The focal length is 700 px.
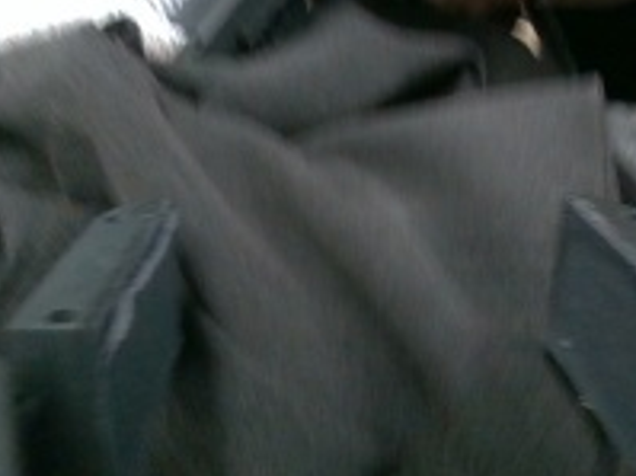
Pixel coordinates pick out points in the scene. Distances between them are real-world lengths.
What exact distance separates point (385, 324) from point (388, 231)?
1.9 cm

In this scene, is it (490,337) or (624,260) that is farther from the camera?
(490,337)

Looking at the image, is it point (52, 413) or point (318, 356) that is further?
point (318, 356)

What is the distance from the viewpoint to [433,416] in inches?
5.26

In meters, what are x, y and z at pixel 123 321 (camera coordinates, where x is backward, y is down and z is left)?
(-0.078, 0.009, 0.022)

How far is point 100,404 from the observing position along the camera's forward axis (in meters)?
0.074

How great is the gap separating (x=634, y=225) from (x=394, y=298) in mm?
53

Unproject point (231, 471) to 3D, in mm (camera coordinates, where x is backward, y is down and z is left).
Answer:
(-121, 40, 15)

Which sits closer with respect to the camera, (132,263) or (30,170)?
(132,263)

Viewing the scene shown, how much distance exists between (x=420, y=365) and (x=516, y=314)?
23 millimetres

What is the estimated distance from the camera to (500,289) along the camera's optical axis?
0.145 metres

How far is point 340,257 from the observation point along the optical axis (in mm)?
142

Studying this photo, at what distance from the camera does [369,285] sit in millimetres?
140

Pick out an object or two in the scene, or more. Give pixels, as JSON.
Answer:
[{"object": "garment", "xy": [343, 186]}]

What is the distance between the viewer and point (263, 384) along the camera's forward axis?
122mm

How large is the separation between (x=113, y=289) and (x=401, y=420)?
7.1cm

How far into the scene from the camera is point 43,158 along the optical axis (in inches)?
5.84

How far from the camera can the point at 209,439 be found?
12.1cm
